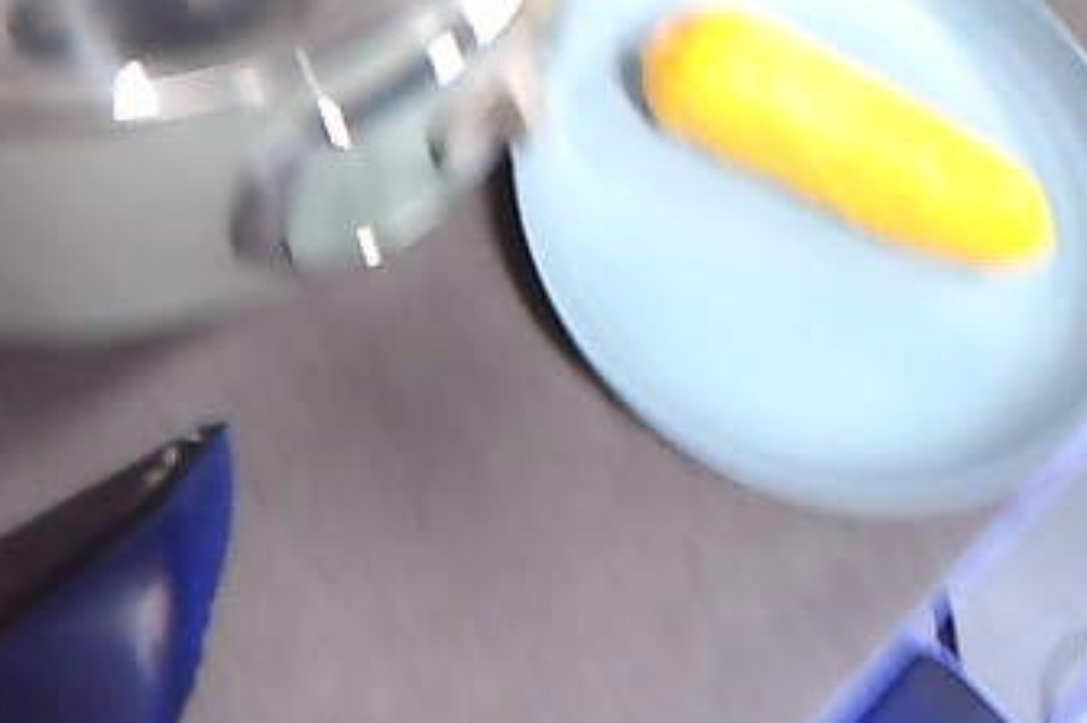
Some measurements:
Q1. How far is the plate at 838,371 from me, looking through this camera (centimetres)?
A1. approx. 42.5 cm

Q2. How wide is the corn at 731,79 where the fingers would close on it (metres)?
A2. approx. 0.040 m

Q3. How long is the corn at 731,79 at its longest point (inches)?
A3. approx. 5.4 in

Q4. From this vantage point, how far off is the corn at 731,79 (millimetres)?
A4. approx. 421 mm

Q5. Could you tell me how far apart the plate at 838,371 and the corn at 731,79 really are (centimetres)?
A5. approx. 9.0 cm

